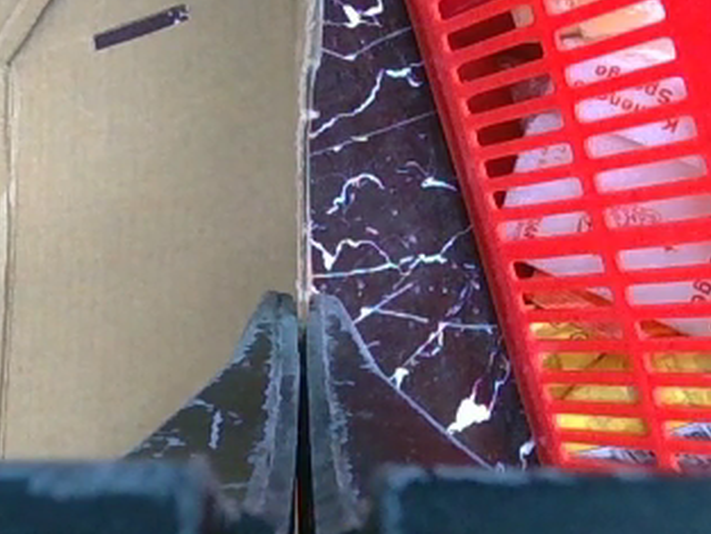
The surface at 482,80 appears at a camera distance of 37.2 centimeters.
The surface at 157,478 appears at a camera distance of 3.5 centimeters.
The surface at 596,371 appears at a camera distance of 38.7 centimeters.
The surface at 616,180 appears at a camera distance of 35.3 centimeters.
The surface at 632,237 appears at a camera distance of 35.6 centimeters.
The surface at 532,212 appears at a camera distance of 37.8 centimeters.
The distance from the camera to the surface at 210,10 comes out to 18.8 centimeters.
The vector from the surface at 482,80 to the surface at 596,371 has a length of 13.3 centimeters.
